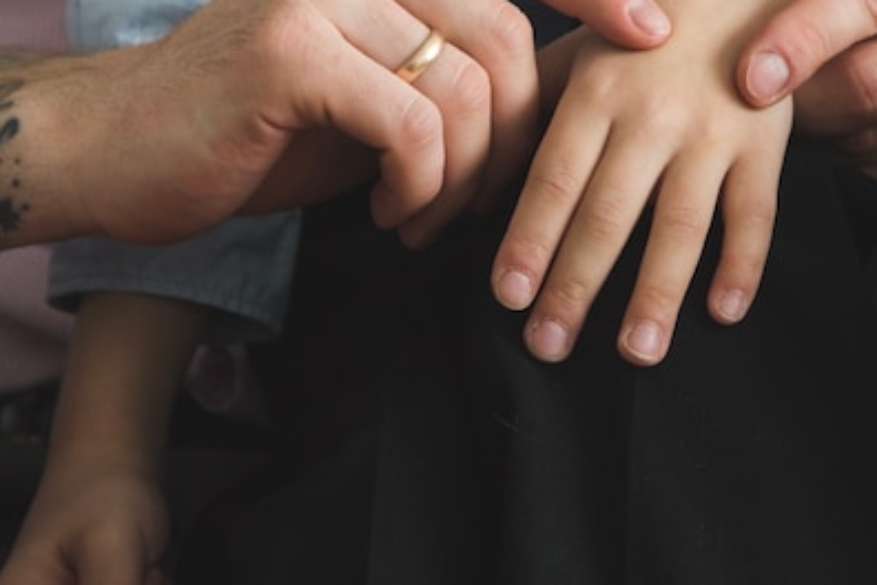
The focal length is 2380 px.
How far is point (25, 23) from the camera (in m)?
0.962
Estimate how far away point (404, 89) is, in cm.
71.0
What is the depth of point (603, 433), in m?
0.697
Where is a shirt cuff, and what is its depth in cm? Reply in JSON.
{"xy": [193, 273], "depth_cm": 84.4}
